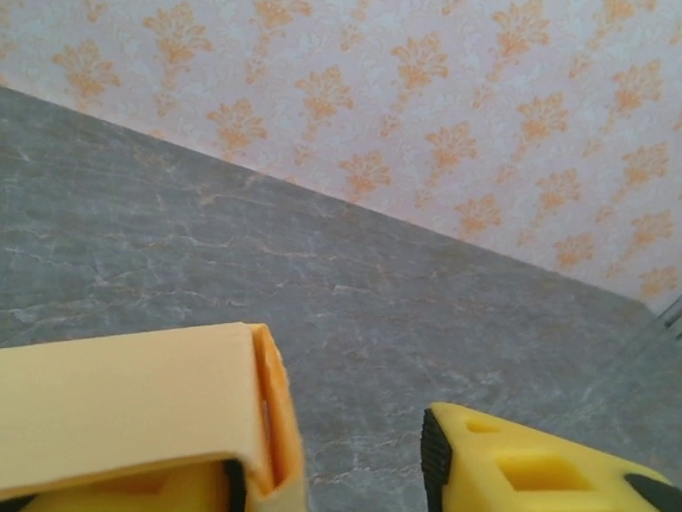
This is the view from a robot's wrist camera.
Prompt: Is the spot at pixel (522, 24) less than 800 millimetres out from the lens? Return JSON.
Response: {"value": true}

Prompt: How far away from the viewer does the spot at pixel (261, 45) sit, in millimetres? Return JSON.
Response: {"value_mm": 417}

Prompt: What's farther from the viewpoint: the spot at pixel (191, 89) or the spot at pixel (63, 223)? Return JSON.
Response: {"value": "spot at pixel (191, 89)"}

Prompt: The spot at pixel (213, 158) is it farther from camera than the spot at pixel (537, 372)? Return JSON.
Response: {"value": true}

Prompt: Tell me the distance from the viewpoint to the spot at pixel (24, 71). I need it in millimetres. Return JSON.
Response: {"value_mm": 416}

